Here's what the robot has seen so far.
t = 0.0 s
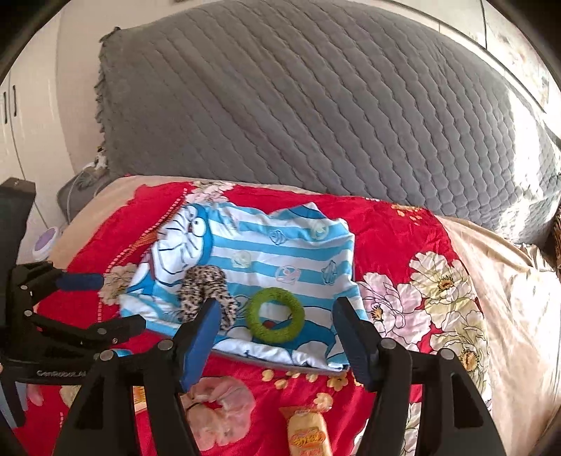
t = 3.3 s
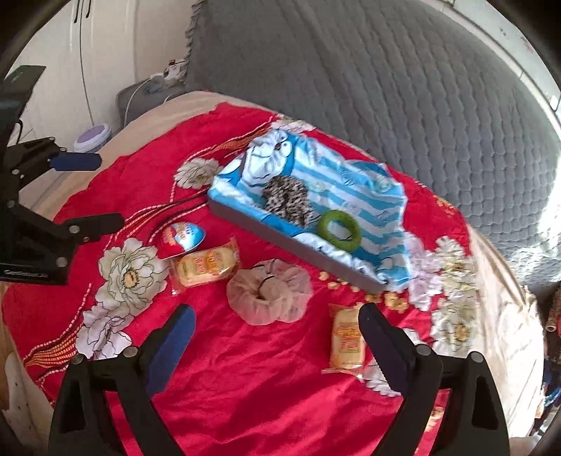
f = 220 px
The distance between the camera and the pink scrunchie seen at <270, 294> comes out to 23.2 cm.
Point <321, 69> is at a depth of 44.6 cm.
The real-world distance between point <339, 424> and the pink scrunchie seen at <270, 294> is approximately 19.2 cm.
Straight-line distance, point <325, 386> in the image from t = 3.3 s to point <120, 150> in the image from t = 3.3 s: 60.8 cm.
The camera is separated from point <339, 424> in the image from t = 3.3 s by 19.0 cm.
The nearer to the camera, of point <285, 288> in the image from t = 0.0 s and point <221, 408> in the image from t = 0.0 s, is point <221, 408> in the image from t = 0.0 s.
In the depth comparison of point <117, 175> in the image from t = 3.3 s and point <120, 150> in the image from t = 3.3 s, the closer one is point <117, 175> in the image from t = 3.3 s.
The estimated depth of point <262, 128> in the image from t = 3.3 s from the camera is 46.6 cm.
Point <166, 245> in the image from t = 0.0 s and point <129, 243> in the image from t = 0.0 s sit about 12.1 cm from each other.
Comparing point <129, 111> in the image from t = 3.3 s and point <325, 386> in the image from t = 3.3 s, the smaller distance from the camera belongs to point <325, 386> in the image from t = 3.3 s.
